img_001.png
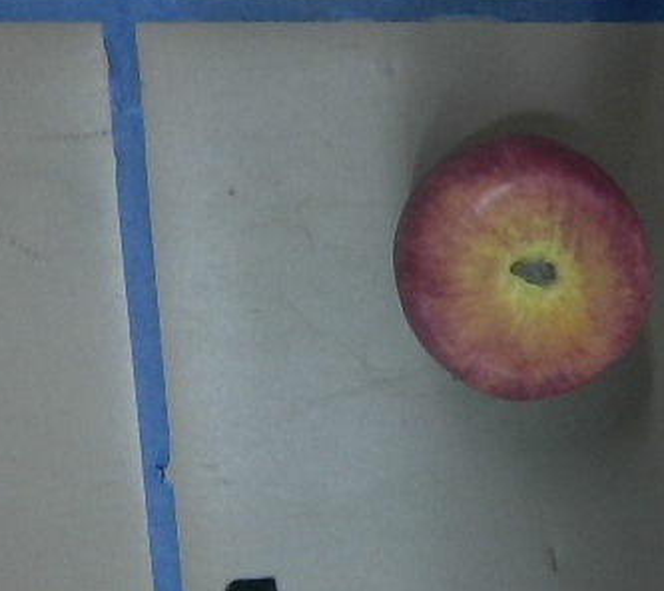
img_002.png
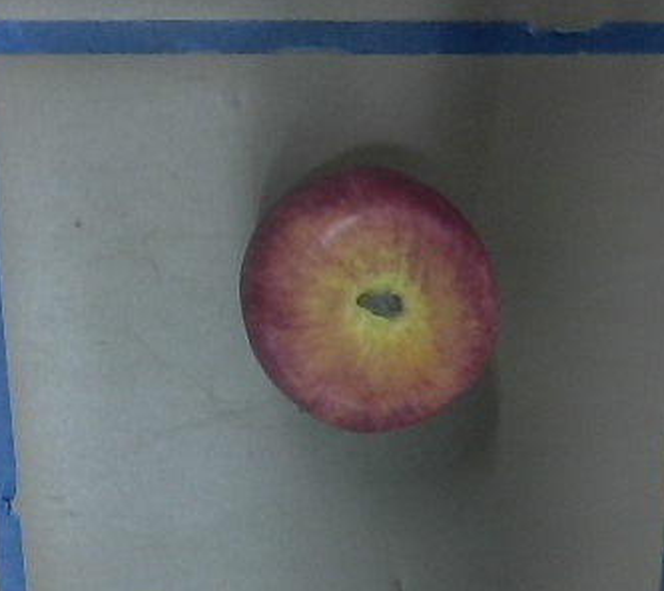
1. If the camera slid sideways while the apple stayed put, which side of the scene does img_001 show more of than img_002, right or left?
left
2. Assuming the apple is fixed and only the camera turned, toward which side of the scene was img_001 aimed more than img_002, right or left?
left
